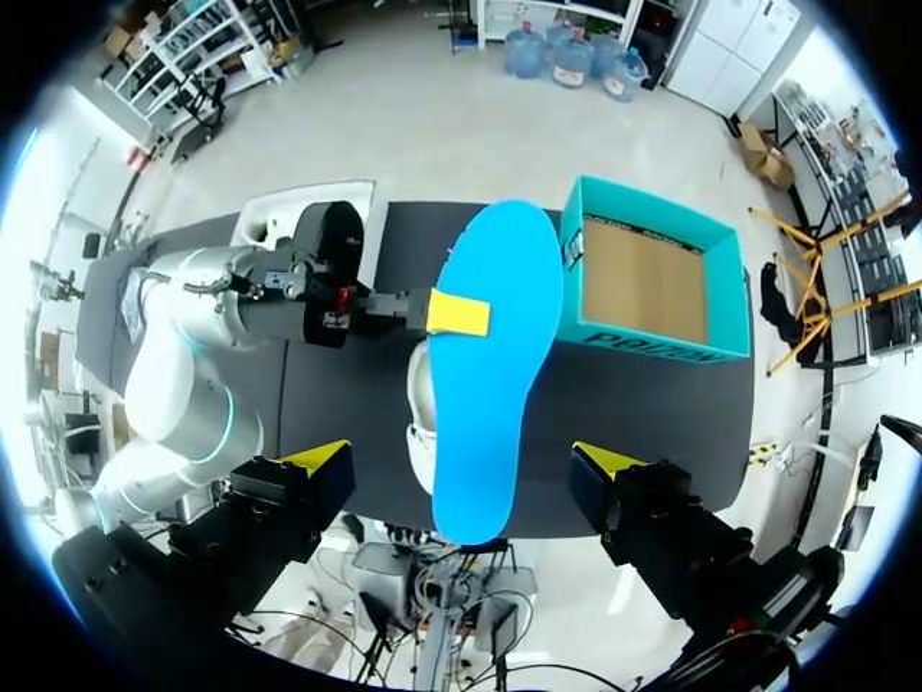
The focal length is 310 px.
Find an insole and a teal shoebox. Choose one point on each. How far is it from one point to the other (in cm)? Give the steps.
Insole: at (504, 263), depth: about 20.5 cm
Teal shoebox: at (654, 277), depth: about 58.2 cm
Difference across the image: about 41.1 cm
Depth difference = 58.2 - 20.5 = 37.7 cm
Distance = sqrt(difference across the image^2 + depth difference^2) = sqrt(41.1^2 + 37.7^2) = 55.8 cm
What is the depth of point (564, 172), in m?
1.478
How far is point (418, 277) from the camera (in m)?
0.616
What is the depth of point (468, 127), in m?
1.559
